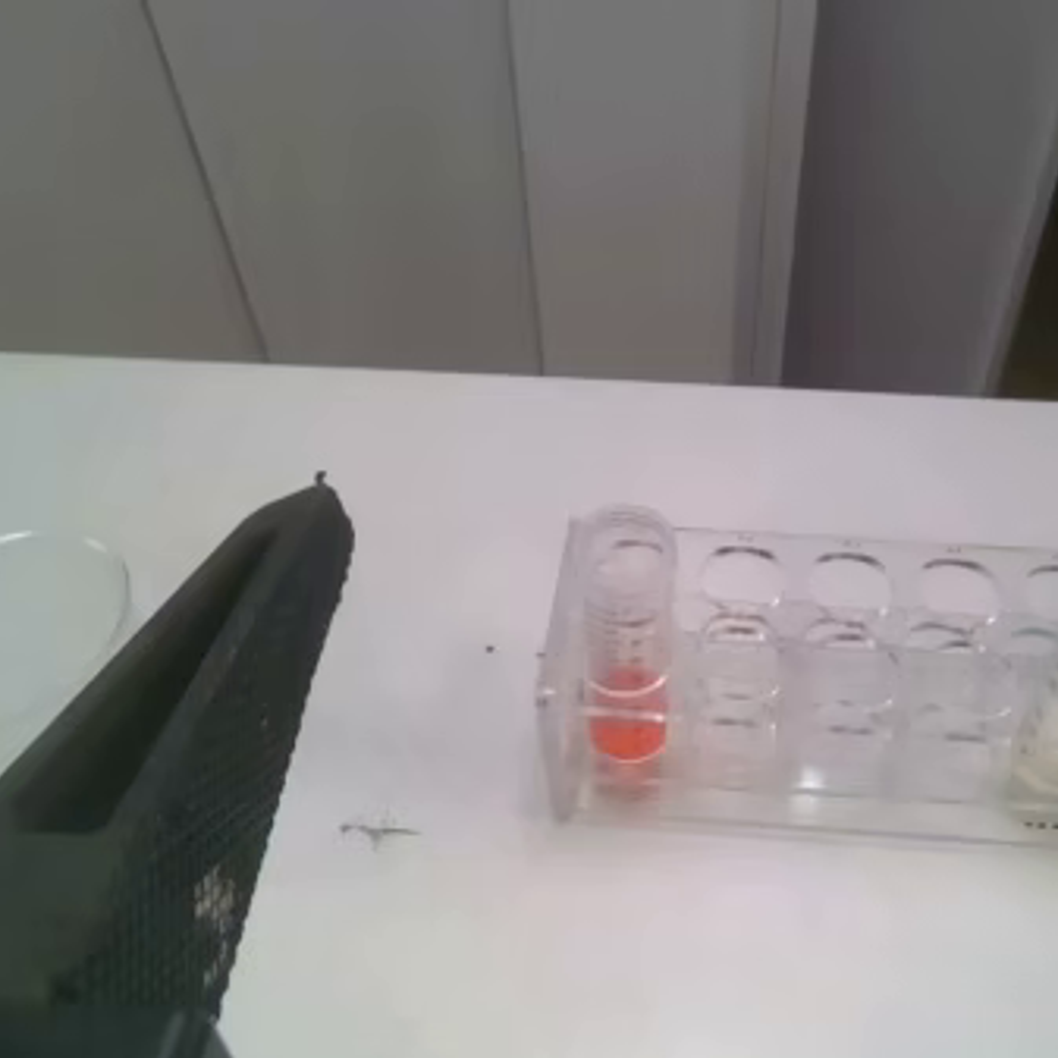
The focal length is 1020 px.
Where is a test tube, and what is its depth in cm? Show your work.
Location: (629, 563)
Edges: (585, 648), (670, 648)
Size in the image = 670 - 585 = 85 px
True size ≈ 2.8 cm
Distance from the camera = focal length * true size / size in the image = 1020 * 2.8 / 85 = 33.6 cm
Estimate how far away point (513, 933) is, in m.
0.33
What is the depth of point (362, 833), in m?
0.36
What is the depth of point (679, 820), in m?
0.36
